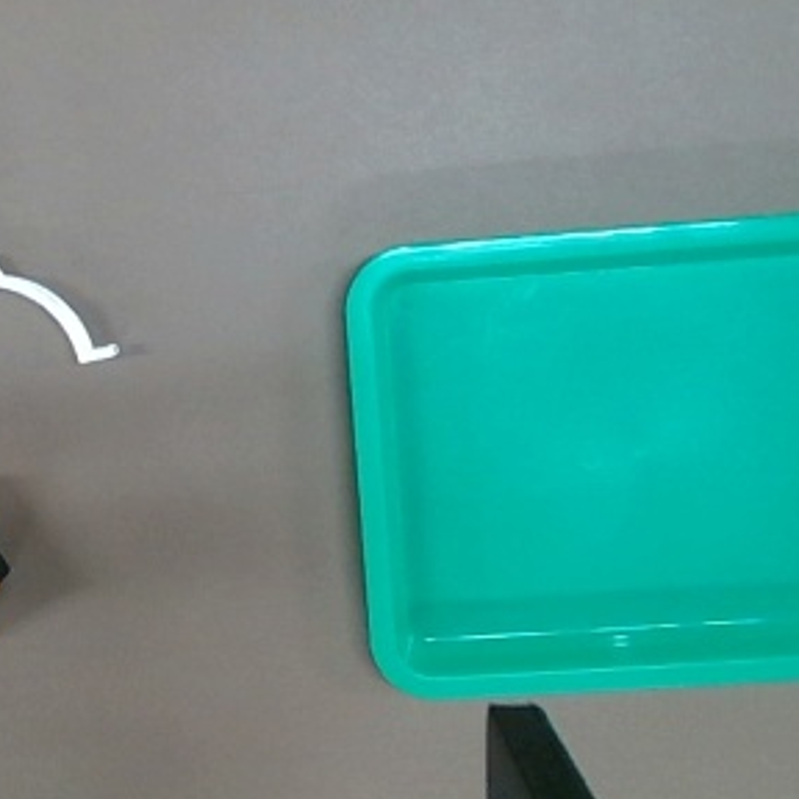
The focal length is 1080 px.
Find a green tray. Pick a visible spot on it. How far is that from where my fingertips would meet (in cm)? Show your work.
Where the fingertips would meet: at (171, 728), depth ≈ 16.4 cm
Green tray: at (658, 450), depth ≈ 61.6 cm
Ahead = object depth − fingertip depth = 61.6 − 16.4 = 45.2 cm
Right of the fingertips ≈ 25.0 cm
Down from the fingertips ≈ 0.6 cm
Total distance = √(ahead² + right² + down²) = √(45.2² + 25.0² + 0.6²) = 51.7 cm
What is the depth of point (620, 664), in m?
0.61
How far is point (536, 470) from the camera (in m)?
0.62
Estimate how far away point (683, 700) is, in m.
0.64
